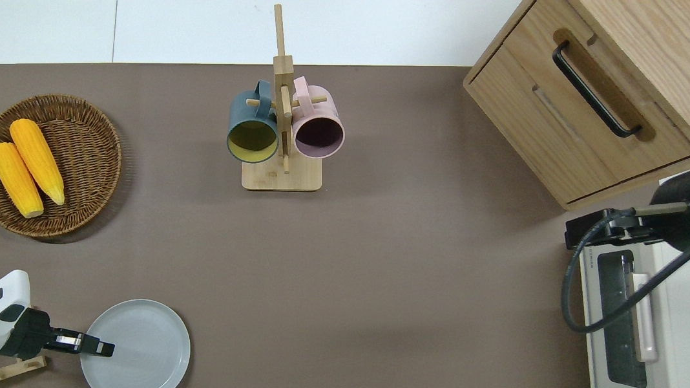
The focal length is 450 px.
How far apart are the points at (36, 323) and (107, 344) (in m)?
0.138
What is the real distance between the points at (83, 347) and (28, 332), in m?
0.080
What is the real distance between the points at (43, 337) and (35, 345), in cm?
1.5
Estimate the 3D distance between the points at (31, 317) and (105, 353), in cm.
14.9
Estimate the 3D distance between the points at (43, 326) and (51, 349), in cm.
4.8
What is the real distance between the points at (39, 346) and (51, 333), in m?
0.023
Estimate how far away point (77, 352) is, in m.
0.723
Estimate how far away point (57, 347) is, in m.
0.699
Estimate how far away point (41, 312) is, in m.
0.683
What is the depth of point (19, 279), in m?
0.631
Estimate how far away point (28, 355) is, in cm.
66.3
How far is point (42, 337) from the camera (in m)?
0.666
